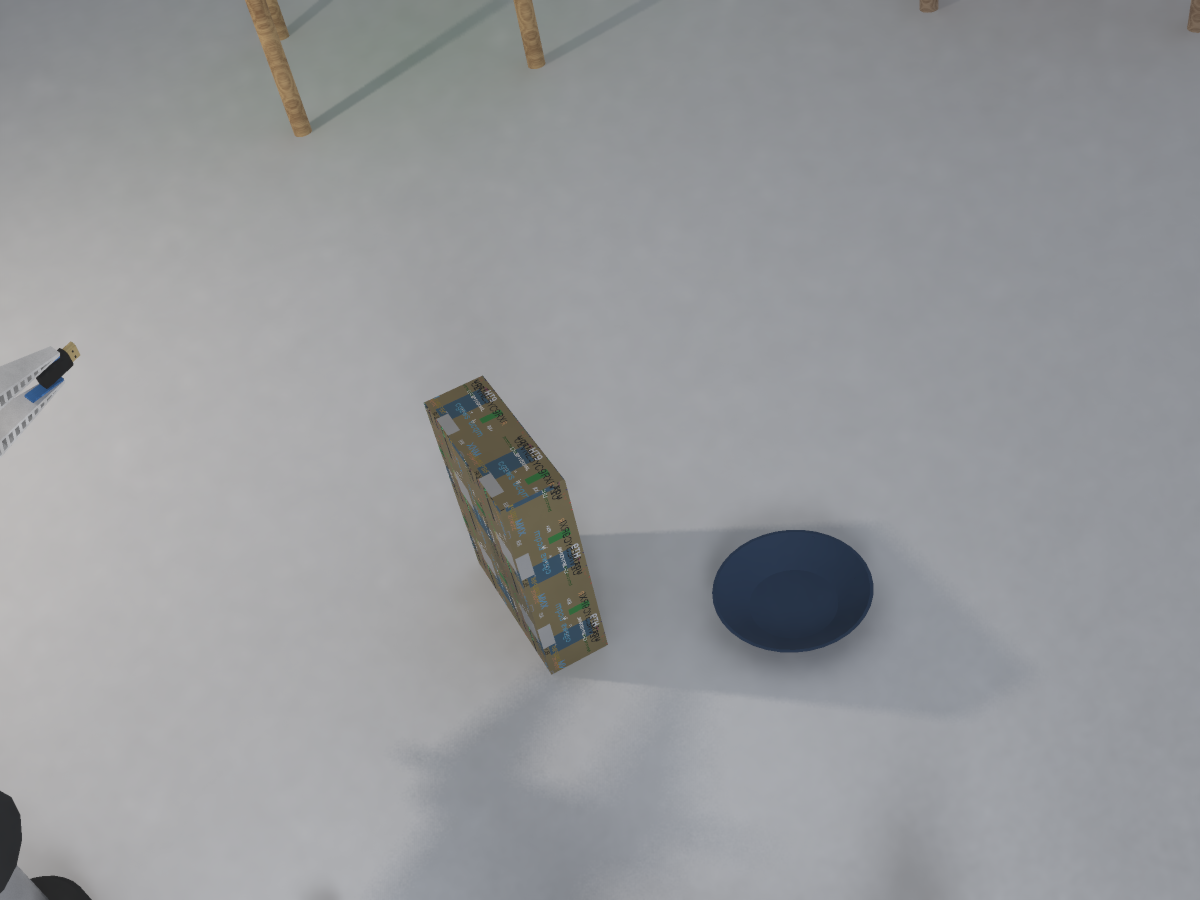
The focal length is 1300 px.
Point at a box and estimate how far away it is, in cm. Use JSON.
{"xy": [519, 522], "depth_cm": 103.5}
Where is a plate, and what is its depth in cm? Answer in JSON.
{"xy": [792, 591], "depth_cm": 117.9}
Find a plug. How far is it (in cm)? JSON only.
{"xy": [59, 365], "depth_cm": 105.7}
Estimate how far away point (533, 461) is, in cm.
105.3
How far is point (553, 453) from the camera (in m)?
1.375
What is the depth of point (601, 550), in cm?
126.1
